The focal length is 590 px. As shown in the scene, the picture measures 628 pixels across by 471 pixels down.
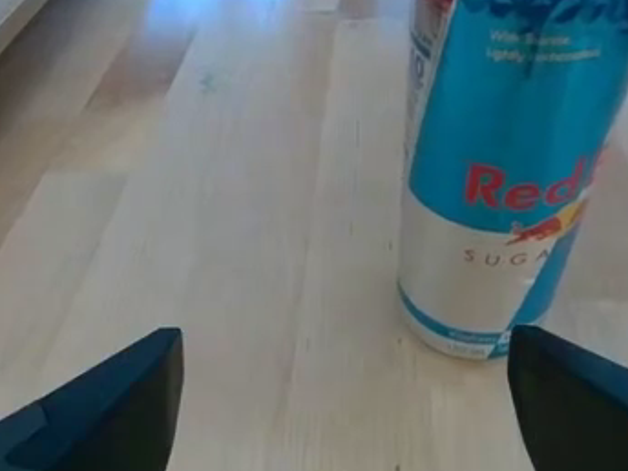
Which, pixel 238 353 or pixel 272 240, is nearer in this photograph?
pixel 238 353

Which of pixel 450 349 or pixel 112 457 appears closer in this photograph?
pixel 112 457

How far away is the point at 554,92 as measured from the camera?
0.435 feet

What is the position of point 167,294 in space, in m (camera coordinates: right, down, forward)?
(-0.059, 0.024, 0.234)

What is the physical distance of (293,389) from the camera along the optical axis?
0.663 ft

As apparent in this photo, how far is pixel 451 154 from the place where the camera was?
0.499ft

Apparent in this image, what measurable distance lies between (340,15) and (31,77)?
0.20 m

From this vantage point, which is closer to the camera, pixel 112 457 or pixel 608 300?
pixel 112 457

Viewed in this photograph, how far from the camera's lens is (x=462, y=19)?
12.8 centimetres

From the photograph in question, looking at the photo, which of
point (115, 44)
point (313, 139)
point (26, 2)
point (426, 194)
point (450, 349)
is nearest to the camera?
point (426, 194)

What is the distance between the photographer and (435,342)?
0.681 feet

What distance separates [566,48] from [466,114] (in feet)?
0.08

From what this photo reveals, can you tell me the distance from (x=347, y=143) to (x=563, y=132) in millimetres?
165

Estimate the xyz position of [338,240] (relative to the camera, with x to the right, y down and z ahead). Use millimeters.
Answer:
(10, 2, 251)

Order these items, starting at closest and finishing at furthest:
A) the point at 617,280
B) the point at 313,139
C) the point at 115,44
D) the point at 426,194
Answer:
the point at 426,194 → the point at 617,280 → the point at 313,139 → the point at 115,44

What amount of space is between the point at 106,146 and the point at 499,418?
0.23m

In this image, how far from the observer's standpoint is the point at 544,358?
0.303ft

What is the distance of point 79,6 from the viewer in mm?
437

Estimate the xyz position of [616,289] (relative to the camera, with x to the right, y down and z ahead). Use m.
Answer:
(0.112, 0.020, 0.226)

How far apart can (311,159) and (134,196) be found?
0.286ft

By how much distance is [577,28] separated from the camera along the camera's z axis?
0.403 ft

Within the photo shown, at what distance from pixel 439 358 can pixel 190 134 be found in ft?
0.59

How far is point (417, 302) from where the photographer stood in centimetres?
20.1
